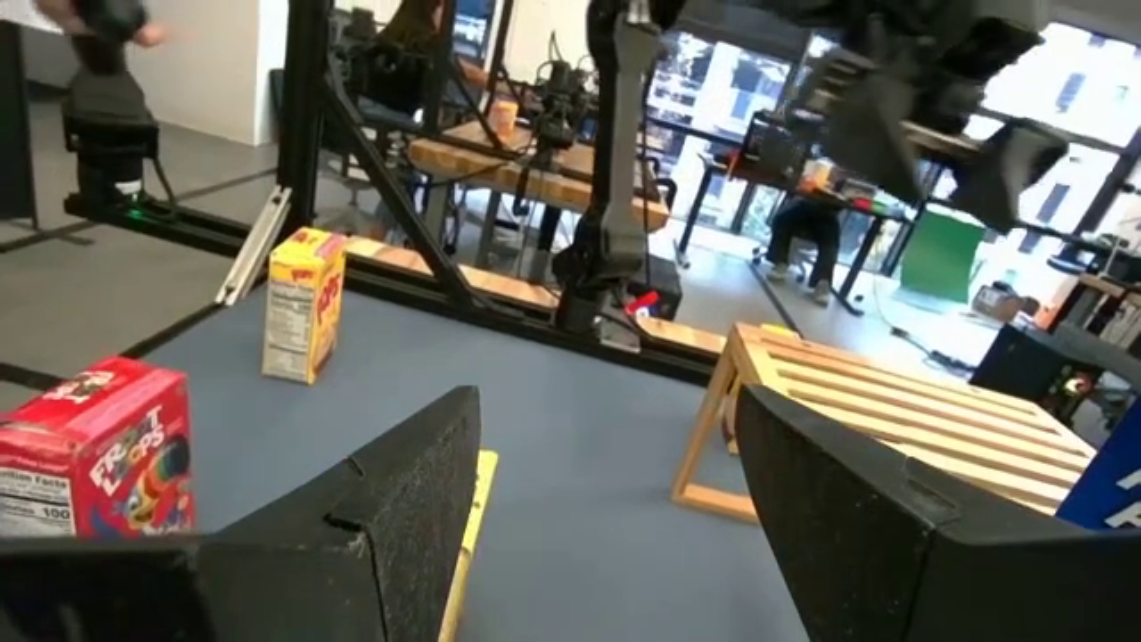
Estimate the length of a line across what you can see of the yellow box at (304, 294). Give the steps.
Actual span ≈ 13.6 cm
Endpoints: (298, 380), (310, 229)
Apparent span = √((310 - 298)² + (380 - 229)²) = 151 px
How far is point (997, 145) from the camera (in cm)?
36.3
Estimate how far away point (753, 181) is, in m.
4.033
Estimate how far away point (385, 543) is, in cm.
6.1
